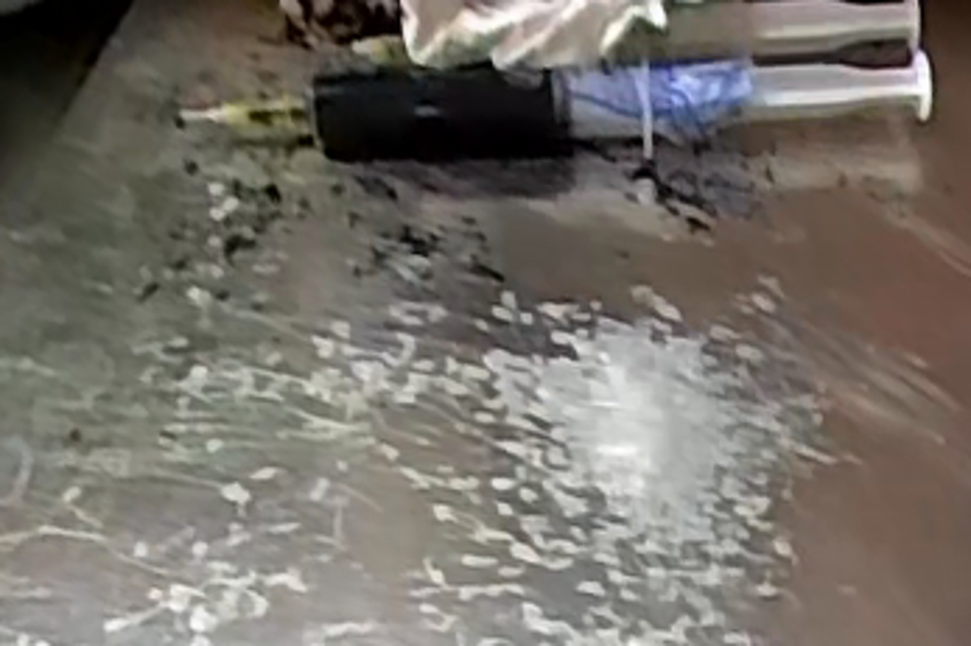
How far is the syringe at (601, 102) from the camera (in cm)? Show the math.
Edge pixels: (180, 121), (933, 93)
Actual span ≈ 18.1 cm
Span in pixels = √((933 - 180)² + (121 - 93)²) = 754 px
Focal length ≈ 1550 px
Distance from the camera = focal length × actual span / span in pixels = 1550 × 18.1 / 754 = 37.2 cm
